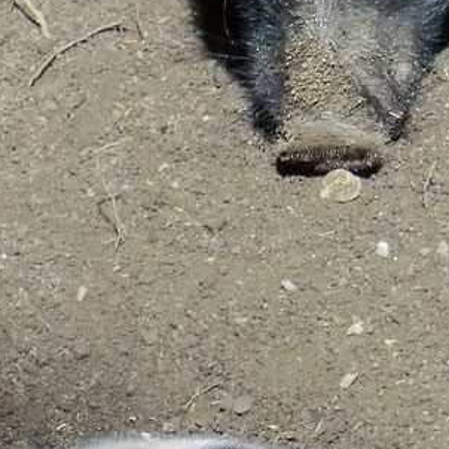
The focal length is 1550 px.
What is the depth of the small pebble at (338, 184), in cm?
420.7
